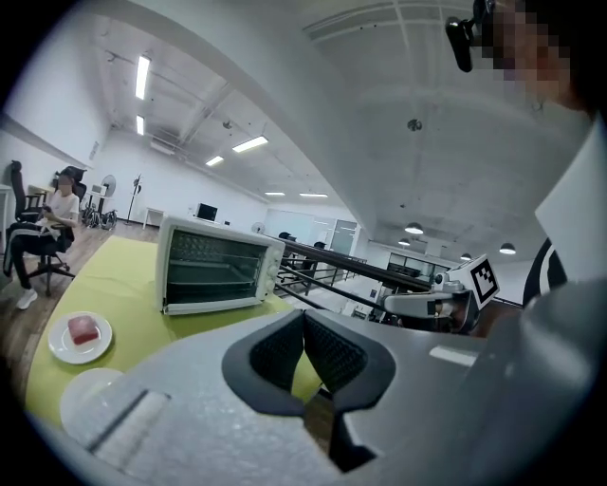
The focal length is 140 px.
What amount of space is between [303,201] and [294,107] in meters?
5.477

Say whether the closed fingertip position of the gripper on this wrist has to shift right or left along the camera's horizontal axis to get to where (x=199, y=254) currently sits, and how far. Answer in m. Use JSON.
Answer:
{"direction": "left", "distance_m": 0.457}

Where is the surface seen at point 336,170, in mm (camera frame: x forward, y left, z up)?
(2136, -539, 1136)

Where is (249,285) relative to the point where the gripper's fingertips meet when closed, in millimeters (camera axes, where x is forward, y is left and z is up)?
(442, 224, -129)

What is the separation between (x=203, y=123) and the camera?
111.61 inches

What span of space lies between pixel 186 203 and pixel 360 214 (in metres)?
6.350

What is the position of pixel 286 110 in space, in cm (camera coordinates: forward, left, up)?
(107.7, 15.0, 124.1)

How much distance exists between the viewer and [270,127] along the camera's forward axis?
10.162ft

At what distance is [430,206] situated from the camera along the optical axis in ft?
12.613

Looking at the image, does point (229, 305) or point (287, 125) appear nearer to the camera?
point (229, 305)

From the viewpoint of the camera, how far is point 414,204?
4107 millimetres

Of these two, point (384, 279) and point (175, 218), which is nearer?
point (175, 218)

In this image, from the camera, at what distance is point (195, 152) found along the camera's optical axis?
4296mm

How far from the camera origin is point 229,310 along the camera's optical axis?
43.7 centimetres

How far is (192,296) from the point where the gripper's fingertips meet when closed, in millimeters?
468

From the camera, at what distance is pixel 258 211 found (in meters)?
6.929

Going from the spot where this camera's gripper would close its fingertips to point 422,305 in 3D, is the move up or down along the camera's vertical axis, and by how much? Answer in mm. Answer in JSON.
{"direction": "down", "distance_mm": 35}

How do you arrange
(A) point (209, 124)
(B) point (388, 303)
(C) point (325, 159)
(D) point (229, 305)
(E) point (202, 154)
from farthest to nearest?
(E) point (202, 154)
(A) point (209, 124)
(C) point (325, 159)
(D) point (229, 305)
(B) point (388, 303)

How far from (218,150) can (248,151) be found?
1.335 metres

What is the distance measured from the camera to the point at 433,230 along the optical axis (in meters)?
5.086

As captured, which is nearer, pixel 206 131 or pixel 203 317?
pixel 203 317

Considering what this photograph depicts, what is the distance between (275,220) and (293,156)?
327.8 cm

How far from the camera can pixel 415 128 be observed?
1275 mm

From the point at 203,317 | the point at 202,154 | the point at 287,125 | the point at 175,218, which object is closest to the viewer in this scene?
the point at 175,218

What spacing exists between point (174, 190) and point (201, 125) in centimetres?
270.0

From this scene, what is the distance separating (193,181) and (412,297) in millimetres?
6827

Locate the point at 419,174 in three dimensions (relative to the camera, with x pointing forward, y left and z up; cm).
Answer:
(280.3, -293.0, 167.4)
